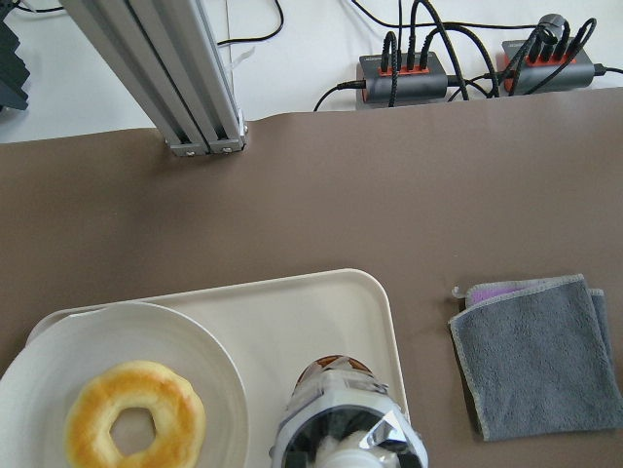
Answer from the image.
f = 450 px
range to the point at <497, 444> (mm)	374
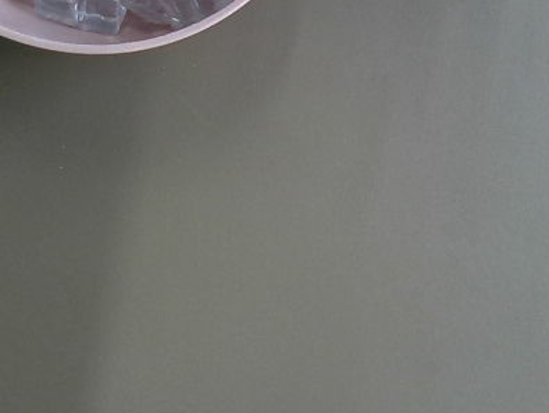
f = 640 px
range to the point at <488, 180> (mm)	365
